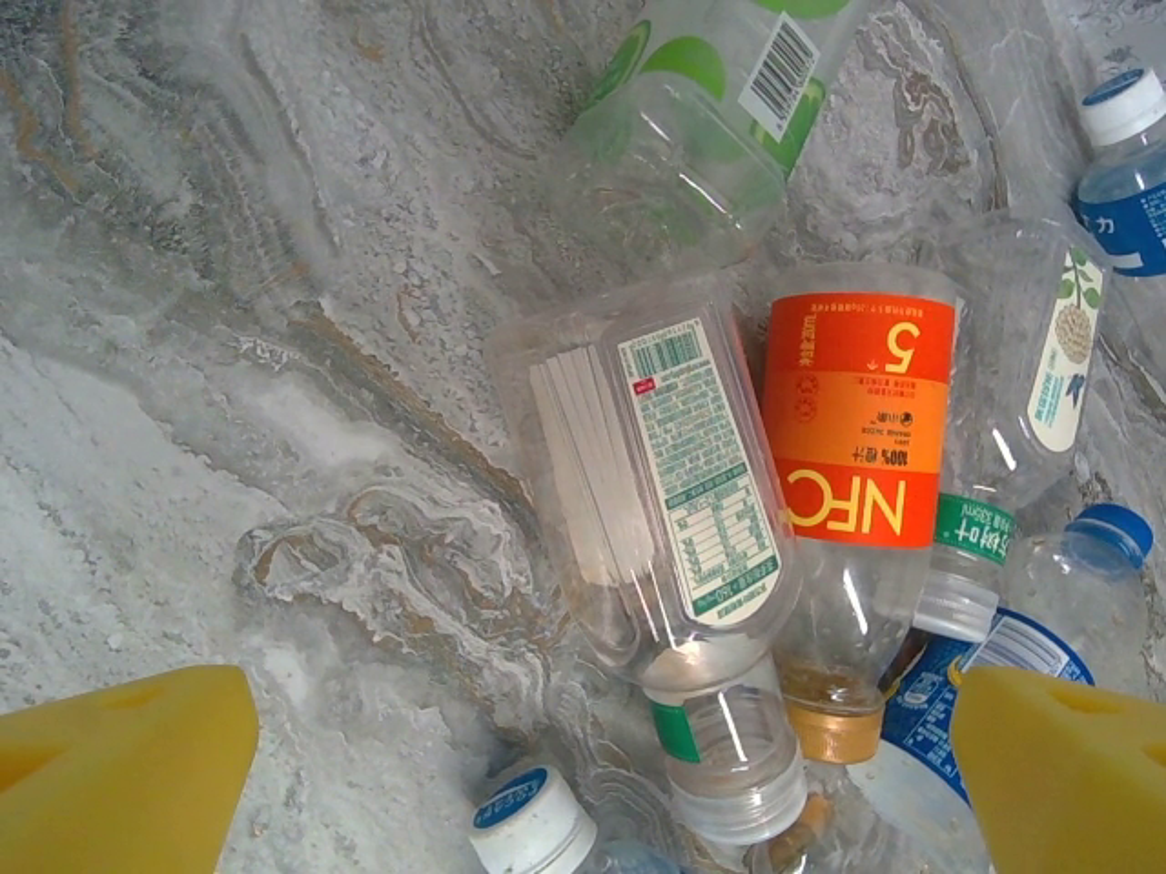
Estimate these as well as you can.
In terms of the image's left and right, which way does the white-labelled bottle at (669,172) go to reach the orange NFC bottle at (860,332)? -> Right
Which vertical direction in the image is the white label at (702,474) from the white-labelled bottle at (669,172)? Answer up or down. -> Down
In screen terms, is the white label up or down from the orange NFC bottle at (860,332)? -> Down
